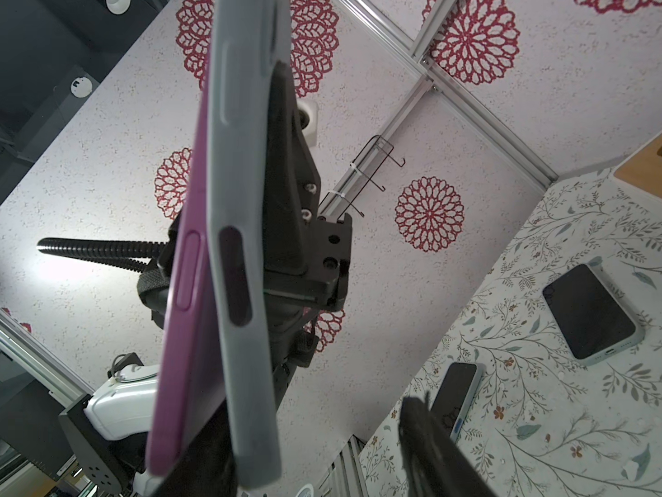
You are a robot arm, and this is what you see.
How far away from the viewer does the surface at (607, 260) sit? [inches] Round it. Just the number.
18
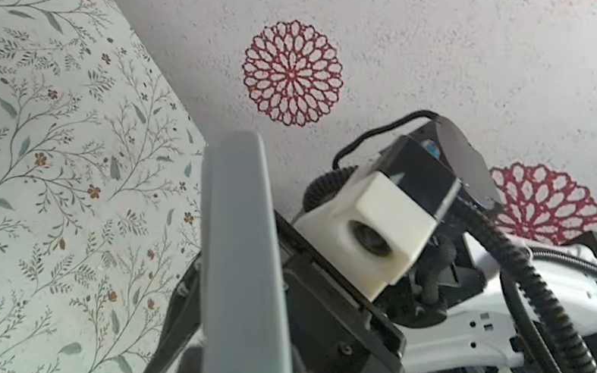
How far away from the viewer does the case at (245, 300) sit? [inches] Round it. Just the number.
3
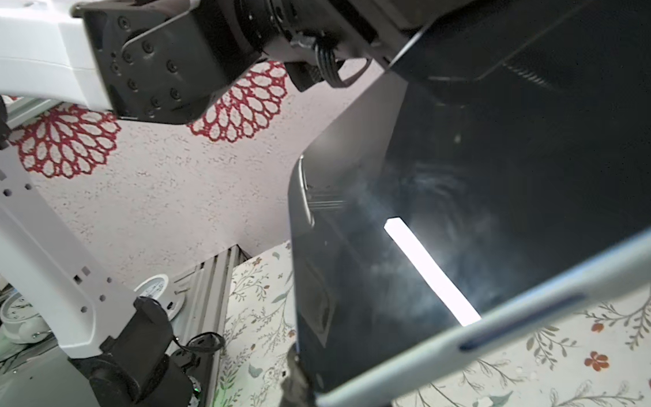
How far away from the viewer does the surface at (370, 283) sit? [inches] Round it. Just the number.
3
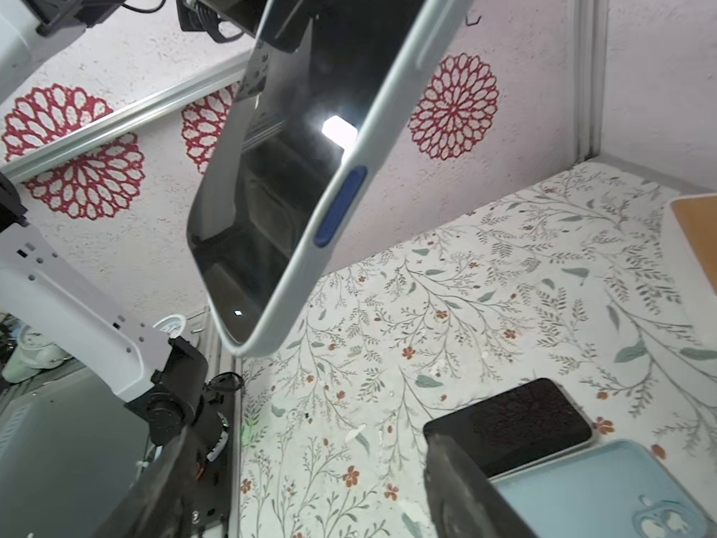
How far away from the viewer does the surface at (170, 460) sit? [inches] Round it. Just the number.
3
